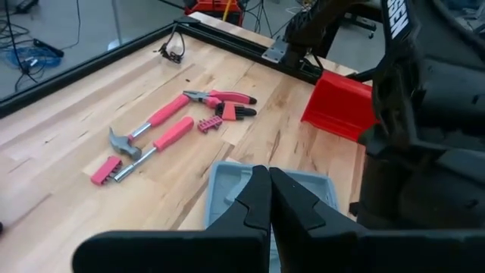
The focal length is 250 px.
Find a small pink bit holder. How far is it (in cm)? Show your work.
Location: (106, 170)
Endpoints: (94, 182), (119, 157)
Span in the image = √((119 - 94)² + (182 - 157)²) = 35 px
Actual span ≈ 5.1 cm
Depth = focal length · actual span / span in the image = 250 · 5.1 / 35 = 36.4 cm
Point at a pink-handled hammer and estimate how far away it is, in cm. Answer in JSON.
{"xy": [144, 127], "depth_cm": 44.0}
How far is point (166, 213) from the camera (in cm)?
35.0
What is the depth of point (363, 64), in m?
2.65
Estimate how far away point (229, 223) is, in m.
0.06
